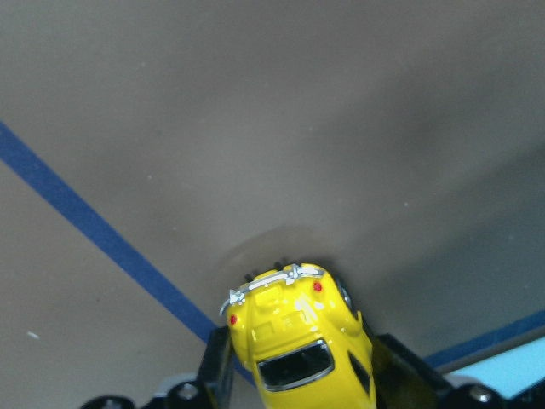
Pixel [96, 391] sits 18.2 centimetres from the camera.
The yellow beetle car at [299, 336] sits 12.5 centimetres from the camera.
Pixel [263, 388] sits 12.7 centimetres from the camera.
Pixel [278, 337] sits 12.6 centimetres from the camera.
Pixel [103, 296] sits 15.2 centimetres from the camera.
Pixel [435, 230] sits 14.1 centimetres from the camera.
